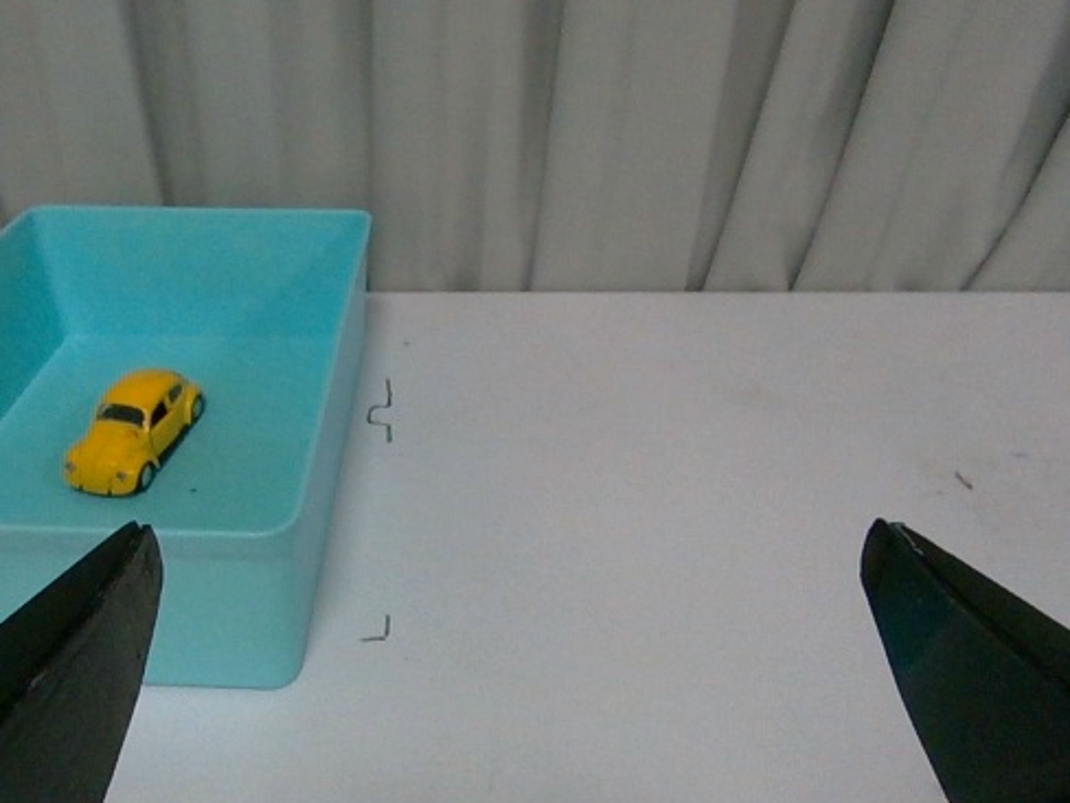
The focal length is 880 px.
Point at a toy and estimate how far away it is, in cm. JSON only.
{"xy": [150, 409], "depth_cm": 48.5}
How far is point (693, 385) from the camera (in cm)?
60.3
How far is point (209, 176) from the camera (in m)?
0.61
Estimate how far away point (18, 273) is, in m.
0.56
